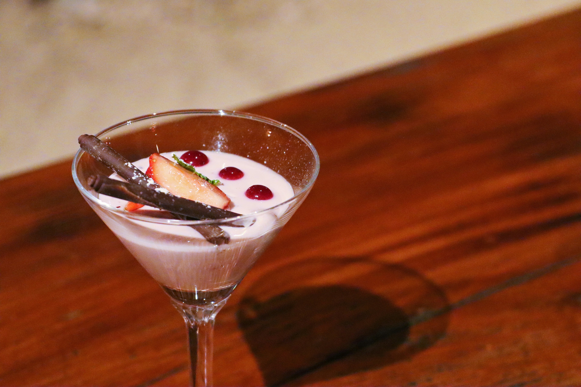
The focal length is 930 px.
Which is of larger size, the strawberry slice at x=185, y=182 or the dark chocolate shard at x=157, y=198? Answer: The dark chocolate shard
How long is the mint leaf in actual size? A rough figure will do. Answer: 2 centimeters
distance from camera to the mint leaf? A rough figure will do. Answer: 40 centimeters
